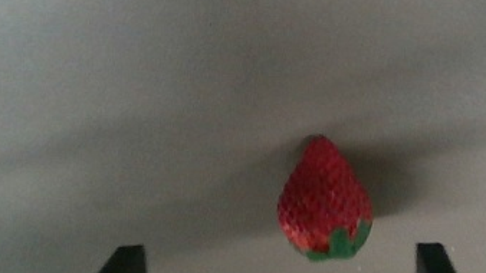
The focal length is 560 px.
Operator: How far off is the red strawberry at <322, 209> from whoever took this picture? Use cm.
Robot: Around 17.6 centimeters.
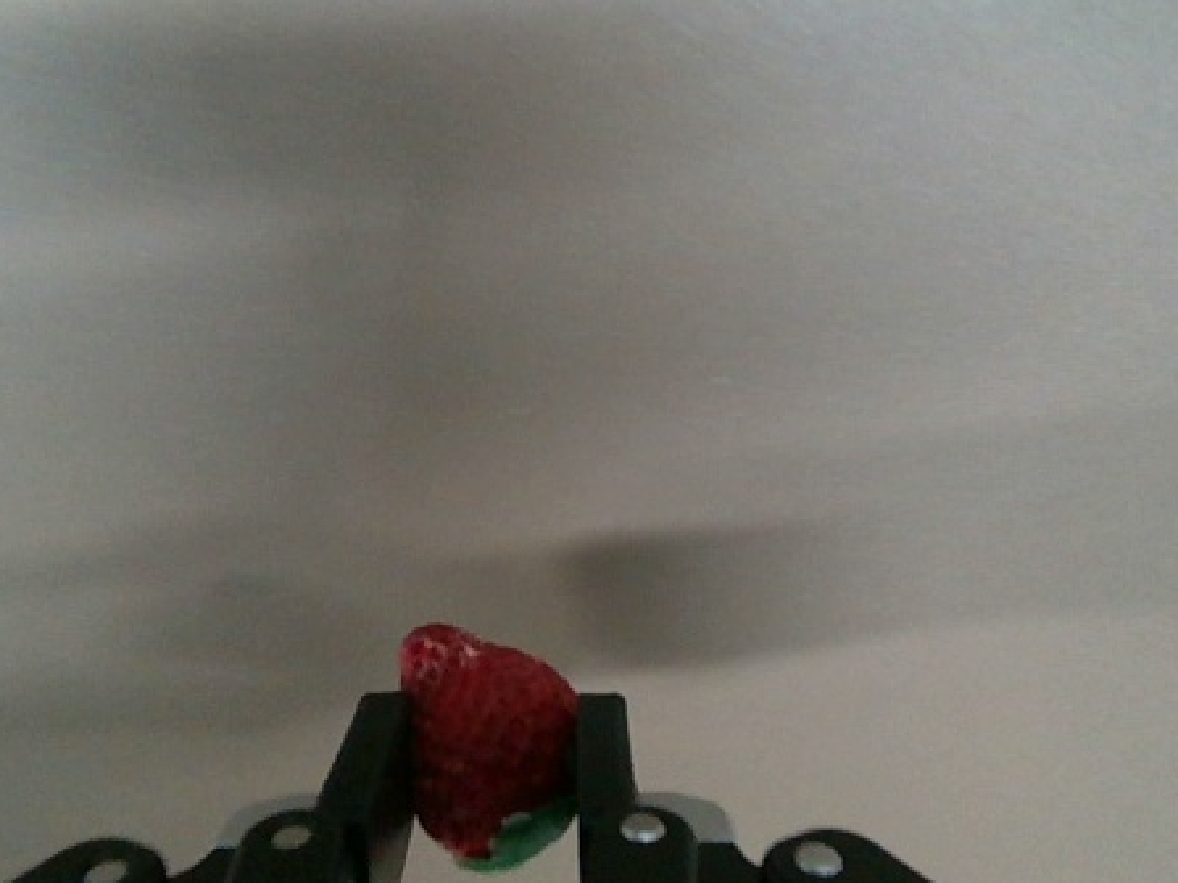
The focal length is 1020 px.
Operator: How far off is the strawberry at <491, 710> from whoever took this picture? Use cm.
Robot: Around 14.7 centimeters.
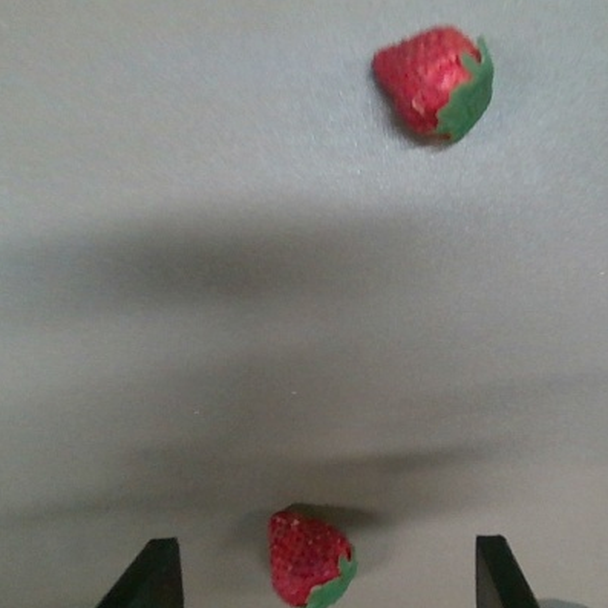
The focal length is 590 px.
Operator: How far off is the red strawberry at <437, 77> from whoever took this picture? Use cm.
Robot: Around 16.9 centimeters.
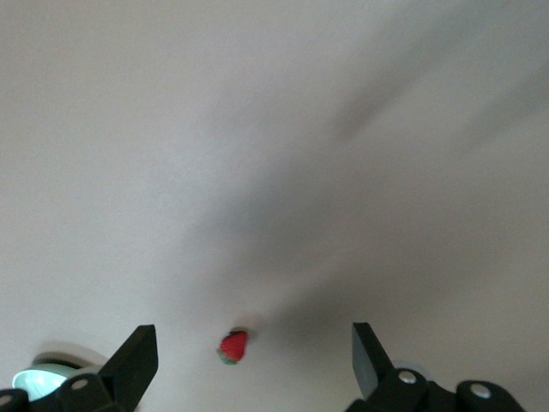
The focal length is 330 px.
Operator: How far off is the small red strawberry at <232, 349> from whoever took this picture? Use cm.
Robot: Around 36.3 centimeters.
